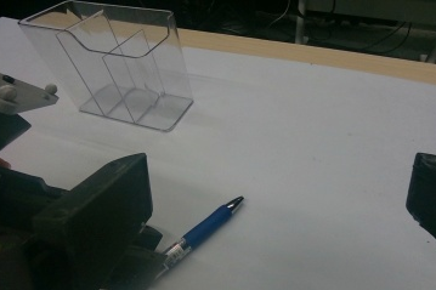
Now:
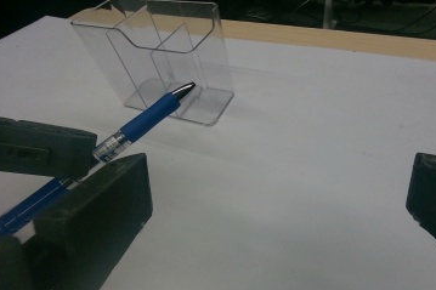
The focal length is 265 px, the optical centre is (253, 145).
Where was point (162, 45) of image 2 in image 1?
[115, 50]
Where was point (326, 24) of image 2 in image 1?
[298, 40]
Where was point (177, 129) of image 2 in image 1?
[133, 135]
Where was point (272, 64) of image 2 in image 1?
[234, 74]
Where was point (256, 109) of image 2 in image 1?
[215, 117]
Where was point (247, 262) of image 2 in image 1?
[193, 268]
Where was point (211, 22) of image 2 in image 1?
[167, 29]
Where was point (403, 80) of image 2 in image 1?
[356, 92]
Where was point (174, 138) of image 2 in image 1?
[129, 144]
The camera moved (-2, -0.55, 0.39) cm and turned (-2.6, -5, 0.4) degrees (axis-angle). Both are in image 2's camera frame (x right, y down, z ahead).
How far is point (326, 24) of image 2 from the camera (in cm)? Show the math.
Same point in image 1: (298, 40)
Lens distortion: small
Corrected for the turn = (298, 40) rotated by (2.6, 5, -0.4) degrees = (323, 23)
Disparity in x = 323 − 326 = -3 px, too small to triangulate
Depth by eye ≈ 149.1 cm
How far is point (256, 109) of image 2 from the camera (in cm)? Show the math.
Same point in image 1: (215, 117)
Lens distortion: small
Corrected for the turn = (215, 117) rotated by (2.6, 5, -0.4) degrees = (238, 105)
Disparity in x = 238 − 256 = -18 px
Pixels from centre = 238 − 253 = -15 px
Depth = (focal length × move right − pixels from centre × move ahead) ÷ disparity = (265 × (-2) − (-15) × 0.39) ÷ (-18) = (-530 − (-5.85)) ÷ (-18) = -524.15 ÷ (-18) = 29.1 cm
